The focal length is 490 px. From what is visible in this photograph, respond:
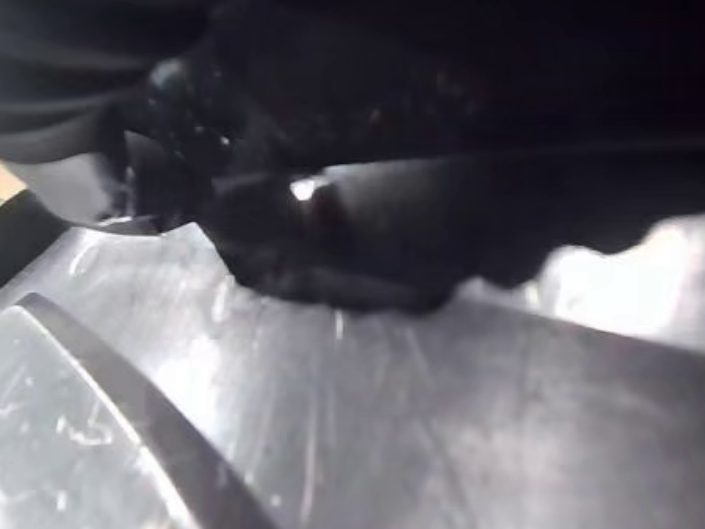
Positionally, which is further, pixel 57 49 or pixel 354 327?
pixel 354 327

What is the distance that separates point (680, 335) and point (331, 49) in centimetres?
6.6

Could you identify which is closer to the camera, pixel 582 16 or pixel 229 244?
pixel 582 16

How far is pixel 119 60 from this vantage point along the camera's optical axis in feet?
0.22

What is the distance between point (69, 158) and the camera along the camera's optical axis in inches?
3.34

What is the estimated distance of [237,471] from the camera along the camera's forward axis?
0.325 ft

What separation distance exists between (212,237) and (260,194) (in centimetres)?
1.8

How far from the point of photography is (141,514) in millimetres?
107

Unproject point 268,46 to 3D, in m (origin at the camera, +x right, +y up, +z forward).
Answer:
(-0.013, 0.034, 0.077)

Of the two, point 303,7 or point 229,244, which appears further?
point 229,244

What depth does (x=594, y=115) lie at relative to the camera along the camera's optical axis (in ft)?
0.23

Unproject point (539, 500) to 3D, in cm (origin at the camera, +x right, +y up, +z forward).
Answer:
(3.2, -4.1, 8.8)

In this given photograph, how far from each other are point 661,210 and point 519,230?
1.9cm

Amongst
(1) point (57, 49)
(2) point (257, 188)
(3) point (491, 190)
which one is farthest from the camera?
(2) point (257, 188)

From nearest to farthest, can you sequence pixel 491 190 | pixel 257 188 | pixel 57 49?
pixel 57 49, pixel 491 190, pixel 257 188

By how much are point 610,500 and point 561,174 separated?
52 mm

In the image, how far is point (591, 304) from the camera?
0.250 ft

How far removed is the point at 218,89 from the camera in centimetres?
8.5

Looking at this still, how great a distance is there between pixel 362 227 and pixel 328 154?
0.63 inches

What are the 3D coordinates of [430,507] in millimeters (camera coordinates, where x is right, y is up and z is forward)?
(14, -44, 91)

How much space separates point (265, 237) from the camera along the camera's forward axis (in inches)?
4.38

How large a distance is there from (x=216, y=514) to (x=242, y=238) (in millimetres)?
57

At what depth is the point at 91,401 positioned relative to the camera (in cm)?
10.8
